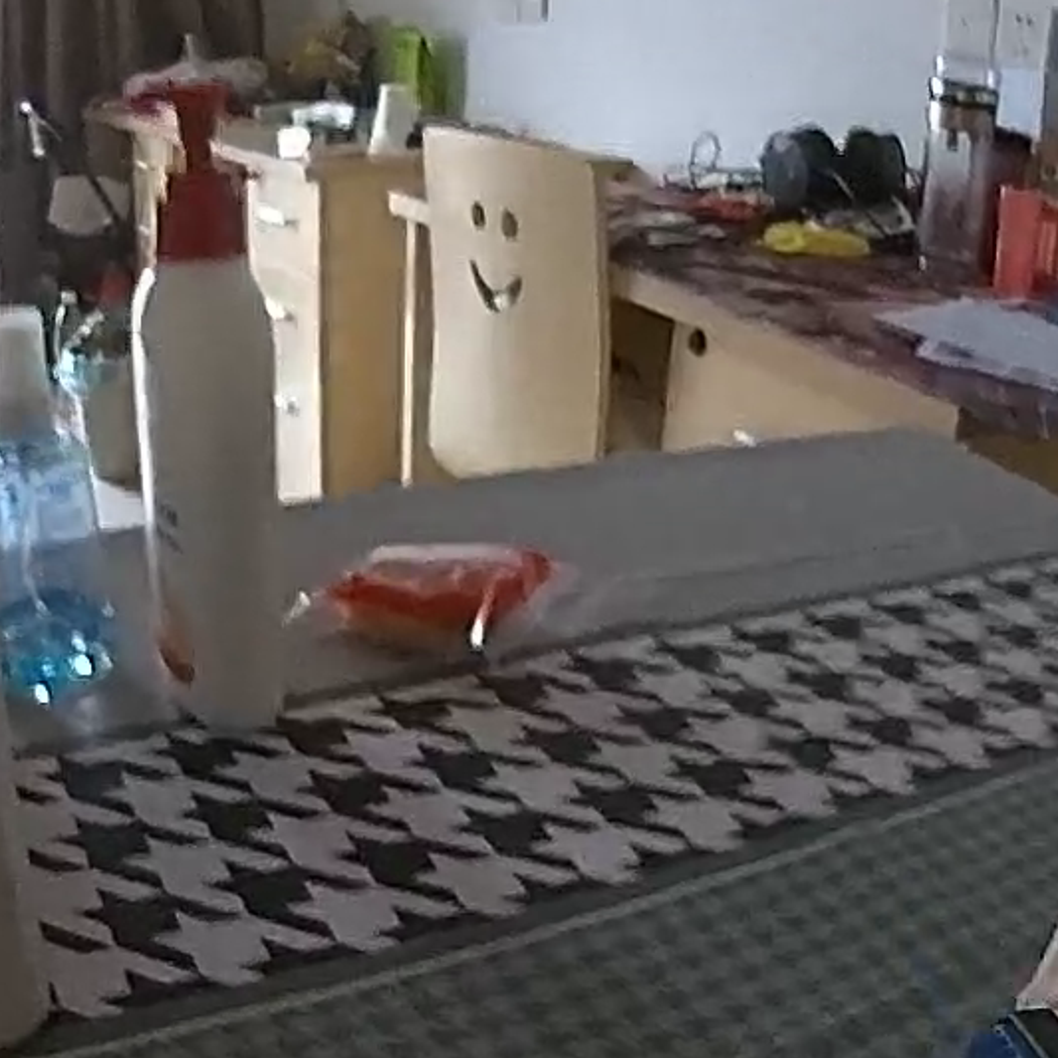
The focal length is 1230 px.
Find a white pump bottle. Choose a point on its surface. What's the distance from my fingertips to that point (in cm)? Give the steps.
Where the fingertips would meet: pixel (450, 986), depth ≈ 13.1 cm
White pump bottle: pixel (211, 497), depth ≈ 34.9 cm
Ahead = object depth - fingertip depth = 34.9 - 13.1 = 21.8 cm
Right of the fingertips ≈ -7.0 cm
Down from the fingertips ≈ -8.4 cm
Straight-line distance = √(ahead² + right² + down²) = √(21.8² + (-7.0)² + (-8.4)²) = 24.4 cm
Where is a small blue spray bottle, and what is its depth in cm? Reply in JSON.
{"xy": [38, 556], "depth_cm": 38.0}
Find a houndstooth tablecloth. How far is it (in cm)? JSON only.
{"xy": [366, 874], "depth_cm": 32.9}
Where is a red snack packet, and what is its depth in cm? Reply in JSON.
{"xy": [435, 596], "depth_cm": 42.7}
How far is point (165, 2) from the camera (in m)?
3.250
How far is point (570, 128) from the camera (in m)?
2.076
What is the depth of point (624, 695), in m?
0.415
